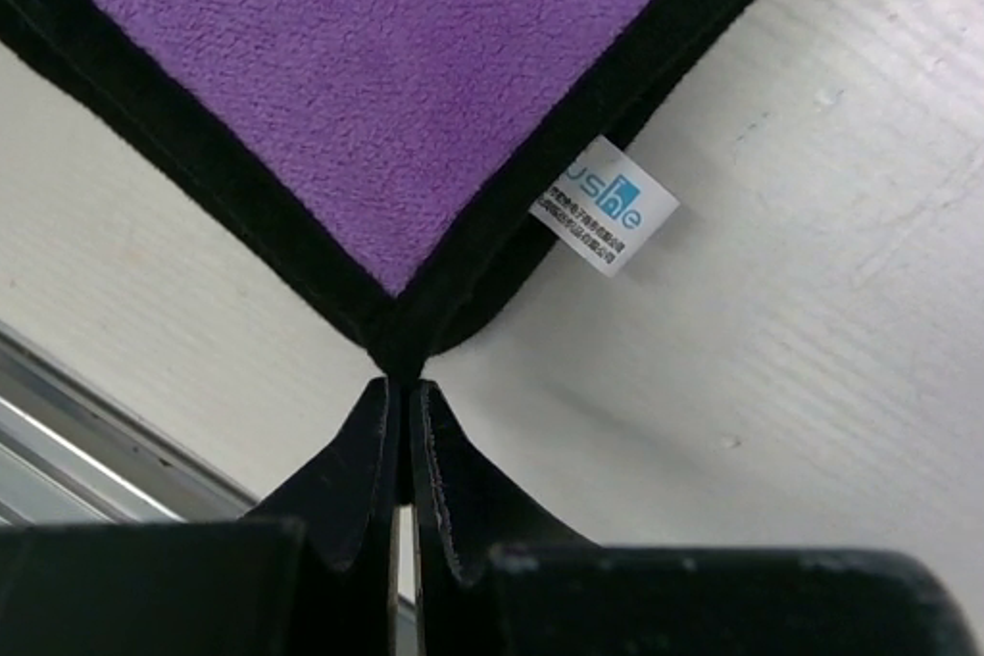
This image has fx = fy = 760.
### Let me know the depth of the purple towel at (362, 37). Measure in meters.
I'd estimate 0.153 meters.

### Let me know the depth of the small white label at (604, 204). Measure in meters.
I'd estimate 0.153 meters.

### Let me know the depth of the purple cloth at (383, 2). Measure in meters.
I'd estimate 0.150 meters.

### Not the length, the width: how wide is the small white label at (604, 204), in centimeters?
2.2 centimeters wide.

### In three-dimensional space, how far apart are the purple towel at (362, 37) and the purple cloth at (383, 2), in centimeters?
Approximately 0.8 centimeters.

